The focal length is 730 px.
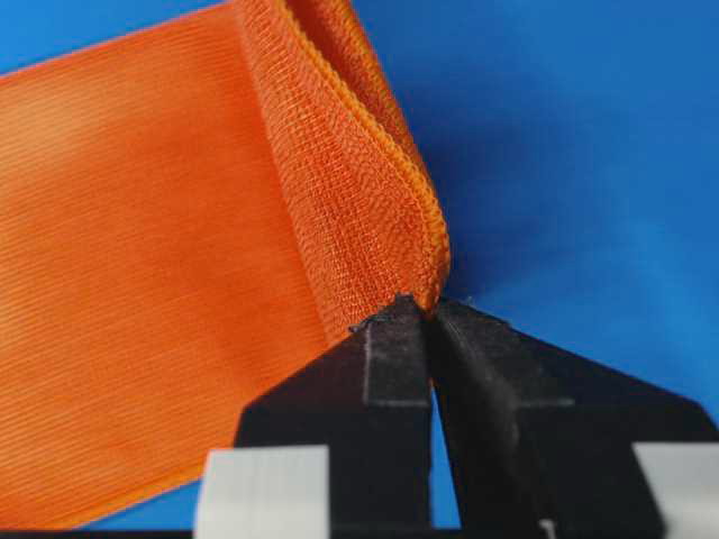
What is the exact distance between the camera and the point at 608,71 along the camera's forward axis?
0.260m

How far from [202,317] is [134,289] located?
0.073 feet

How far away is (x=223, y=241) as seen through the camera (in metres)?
0.224

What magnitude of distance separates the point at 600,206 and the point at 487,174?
0.136ft

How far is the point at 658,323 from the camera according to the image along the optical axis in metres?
0.244

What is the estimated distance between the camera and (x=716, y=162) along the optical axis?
25.4 cm

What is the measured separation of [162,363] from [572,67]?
0.173 metres

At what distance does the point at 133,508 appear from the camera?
21.6 cm

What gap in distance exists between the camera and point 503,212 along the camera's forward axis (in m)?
0.251

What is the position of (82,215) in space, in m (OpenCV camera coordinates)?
(-0.083, -0.020, 0.223)

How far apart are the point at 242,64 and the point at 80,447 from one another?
0.417 ft

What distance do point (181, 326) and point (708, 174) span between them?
186 millimetres

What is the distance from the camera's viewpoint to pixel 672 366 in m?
0.242

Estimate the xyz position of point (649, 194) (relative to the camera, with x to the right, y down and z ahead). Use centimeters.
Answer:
(10.3, -3.0, 25.5)

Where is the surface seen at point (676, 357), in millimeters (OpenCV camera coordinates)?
(107, 26, 242)

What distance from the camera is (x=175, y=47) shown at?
233mm

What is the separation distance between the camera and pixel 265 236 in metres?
0.225
